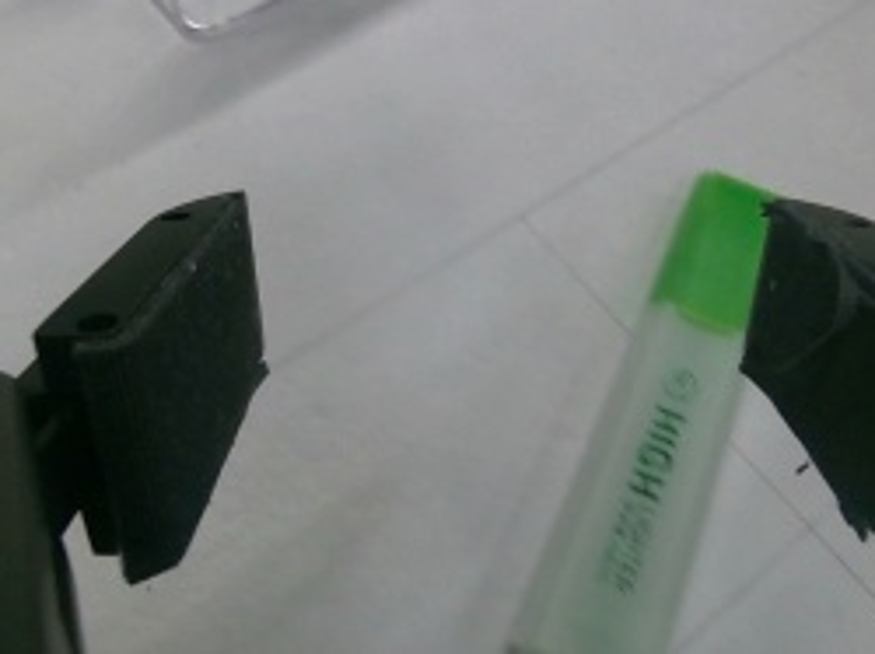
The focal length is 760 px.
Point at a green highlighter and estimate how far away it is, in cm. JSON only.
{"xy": [593, 631], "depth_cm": 12.9}
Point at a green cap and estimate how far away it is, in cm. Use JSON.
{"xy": [708, 271], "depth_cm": 16.4}
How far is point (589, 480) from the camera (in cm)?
14.8
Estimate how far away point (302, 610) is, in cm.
14.1
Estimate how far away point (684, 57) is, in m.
0.212
